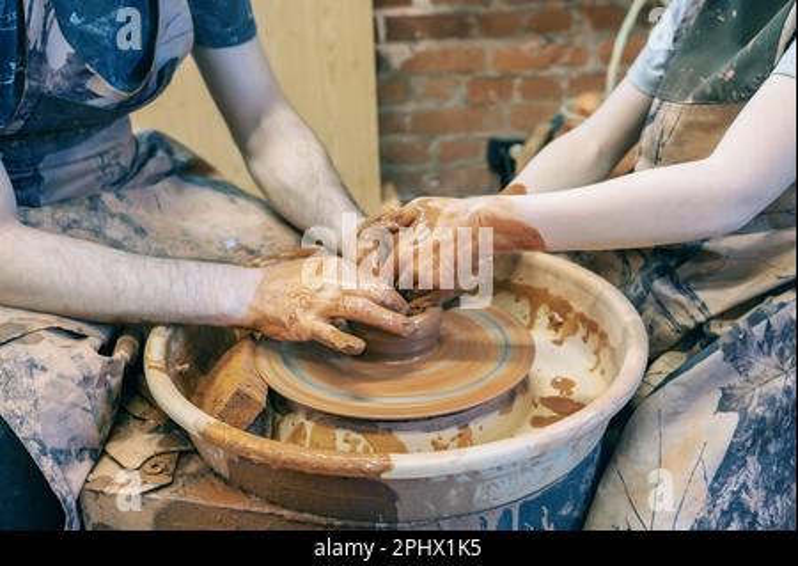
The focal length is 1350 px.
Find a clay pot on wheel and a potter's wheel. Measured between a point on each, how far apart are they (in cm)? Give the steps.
Clay pot on wheel: at (408, 343), depth ≈ 151.0 cm
Potter's wheel: at (406, 380), depth ≈ 149.2 cm
Difference in the image plane ≈ 4.0 cm
Depth difference = 151.0 - 149.2 = 1.8 cm
Straight-line distance = √(difference in the image plane² + depth difference²) = √(4.0² + 1.8²) = 4.4 cm
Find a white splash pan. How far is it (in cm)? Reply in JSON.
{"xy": [430, 471], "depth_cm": 128.5}
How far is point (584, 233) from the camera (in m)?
1.46
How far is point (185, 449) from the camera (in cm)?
146.1
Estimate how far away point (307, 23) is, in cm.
193.8
